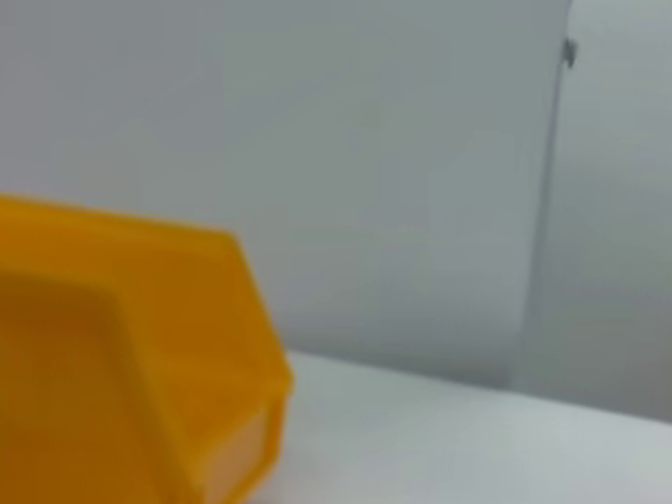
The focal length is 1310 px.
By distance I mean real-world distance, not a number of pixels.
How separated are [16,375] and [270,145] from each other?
0.437m

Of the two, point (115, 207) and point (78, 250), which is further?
point (115, 207)

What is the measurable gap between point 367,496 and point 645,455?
0.638 ft

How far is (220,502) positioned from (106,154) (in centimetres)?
44.8

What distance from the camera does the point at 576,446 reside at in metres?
0.749

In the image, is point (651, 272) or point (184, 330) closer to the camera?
point (184, 330)

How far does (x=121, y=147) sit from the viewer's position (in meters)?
0.899

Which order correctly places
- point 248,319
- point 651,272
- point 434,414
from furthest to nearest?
point 651,272, point 434,414, point 248,319

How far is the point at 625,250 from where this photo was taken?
2604mm

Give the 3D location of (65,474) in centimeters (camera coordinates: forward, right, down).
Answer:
(47.1, -9.7, 8.0)

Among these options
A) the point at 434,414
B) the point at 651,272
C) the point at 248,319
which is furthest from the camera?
the point at 651,272

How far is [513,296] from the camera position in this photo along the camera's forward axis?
87.6 cm

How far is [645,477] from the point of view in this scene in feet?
2.354

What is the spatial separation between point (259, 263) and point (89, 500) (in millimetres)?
436

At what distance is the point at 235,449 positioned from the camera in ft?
1.693

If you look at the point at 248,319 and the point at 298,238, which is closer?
the point at 248,319

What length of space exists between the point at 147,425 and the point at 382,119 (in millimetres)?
445

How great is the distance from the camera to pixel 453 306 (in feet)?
2.897

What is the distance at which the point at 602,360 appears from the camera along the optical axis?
104.48 inches

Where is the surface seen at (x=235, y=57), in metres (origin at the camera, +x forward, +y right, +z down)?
(0.874, -0.067, -0.131)

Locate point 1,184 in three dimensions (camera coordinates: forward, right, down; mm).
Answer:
(918, -238, -48)

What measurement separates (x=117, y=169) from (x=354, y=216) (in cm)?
16.9

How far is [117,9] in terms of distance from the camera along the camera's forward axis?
88.1 cm
